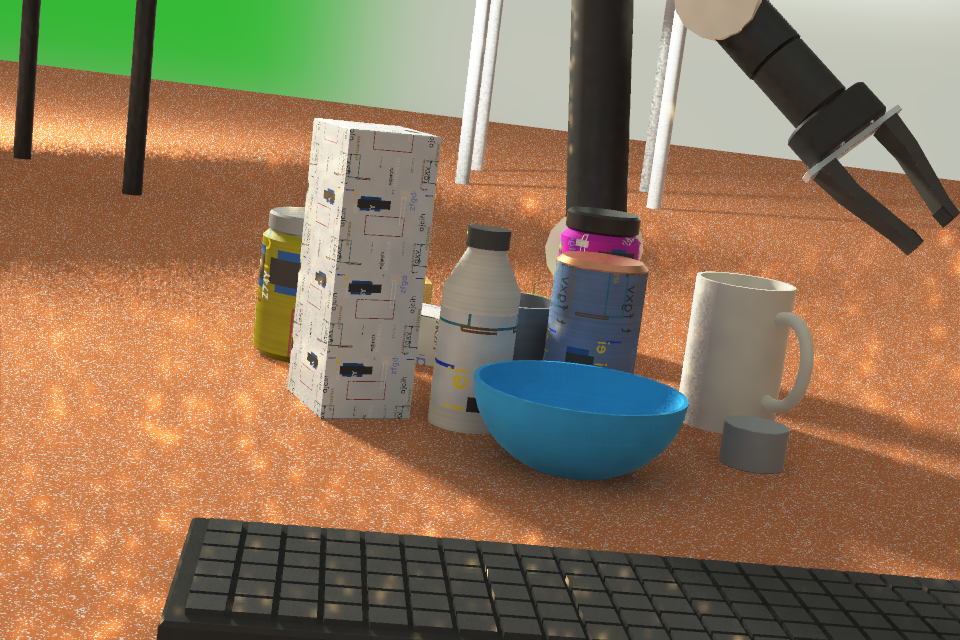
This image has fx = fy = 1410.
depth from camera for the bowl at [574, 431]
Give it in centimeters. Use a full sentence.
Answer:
The distance from the camera to the bowl at [574, 431] is 84.2 cm.
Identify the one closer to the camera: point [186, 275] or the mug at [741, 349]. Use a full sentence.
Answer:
Of point [186, 275] and the mug at [741, 349], the one in front from the camera's view is the mug at [741, 349].
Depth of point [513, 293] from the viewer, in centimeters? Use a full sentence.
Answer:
In this image, the depth of point [513, 293] is roughly 95.7 cm.
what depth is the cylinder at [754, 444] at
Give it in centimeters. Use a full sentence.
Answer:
Relative to the camera, the cylinder at [754, 444] sits at a depth of 94.8 cm.
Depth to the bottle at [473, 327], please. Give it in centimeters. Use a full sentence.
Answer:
The z-distance from the camera to the bottle at [473, 327] is 94.9 cm.
